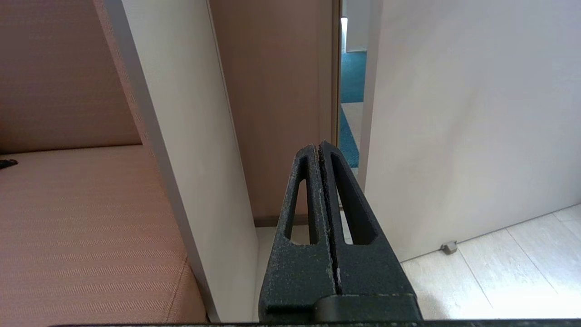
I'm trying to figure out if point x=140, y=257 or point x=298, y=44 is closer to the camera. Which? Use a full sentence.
Out of point x=140, y=257 and point x=298, y=44, closest to the camera is point x=140, y=257.
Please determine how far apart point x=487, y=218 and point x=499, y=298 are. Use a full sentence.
Measured in 3D, the distance from point x=487, y=218 to point x=499, y=298 is 23.6 centimeters.
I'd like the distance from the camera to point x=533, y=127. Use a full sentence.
The camera sees point x=533, y=127 at a depth of 74.5 centimeters.
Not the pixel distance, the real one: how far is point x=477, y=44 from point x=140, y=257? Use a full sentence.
Between point x=477, y=44 and point x=140, y=257, the distance is 74.7 centimeters.
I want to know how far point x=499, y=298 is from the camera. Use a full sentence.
The estimated depth of point x=499, y=298 from the camera is 80.6 centimeters.
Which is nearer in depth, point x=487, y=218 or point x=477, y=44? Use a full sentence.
Of point x=487, y=218 and point x=477, y=44, the one in front from the camera's view is point x=477, y=44.
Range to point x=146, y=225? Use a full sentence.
The range from the camera to point x=146, y=225 is 56.6 centimeters.
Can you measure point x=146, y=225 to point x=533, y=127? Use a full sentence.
In the real scene, point x=146, y=225 and point x=533, y=127 are separated by 94.2 centimeters, point to point.
